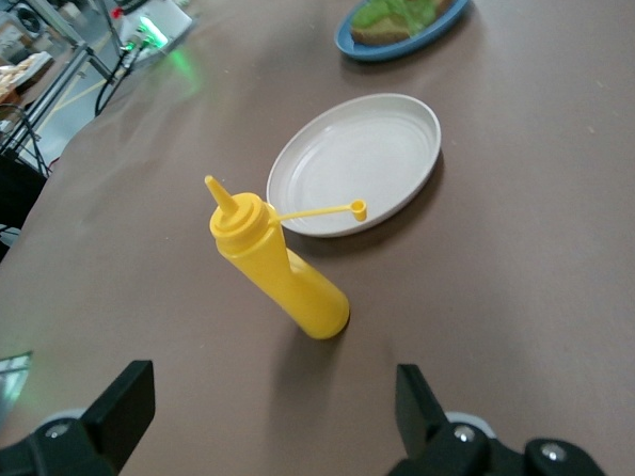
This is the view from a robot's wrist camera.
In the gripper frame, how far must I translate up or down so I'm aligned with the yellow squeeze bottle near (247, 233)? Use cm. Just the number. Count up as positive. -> +4.2
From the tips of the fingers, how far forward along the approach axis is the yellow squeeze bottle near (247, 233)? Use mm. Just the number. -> 97
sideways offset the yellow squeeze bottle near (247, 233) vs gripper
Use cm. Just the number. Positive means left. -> +2.4
